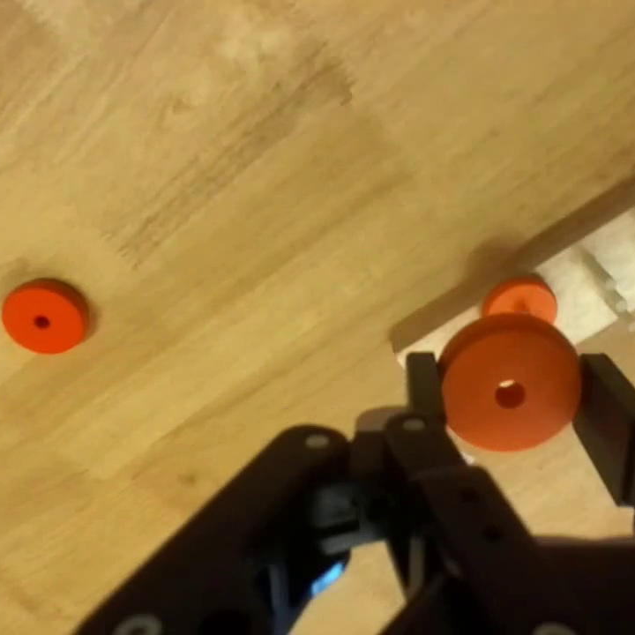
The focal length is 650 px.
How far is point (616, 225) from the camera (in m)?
0.311
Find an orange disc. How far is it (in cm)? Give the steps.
Pixel: (44, 305)
Edges: (2, 317), (88, 317)
Size in pixels = 88 − 2 = 86 px
Real size ≈ 3.8 cm
Depth = focal length × real size ÷ size in pixels = 650 × 3.8 ÷ 86 = 28.7 cm
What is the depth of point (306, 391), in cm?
35.0
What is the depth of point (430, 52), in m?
0.275
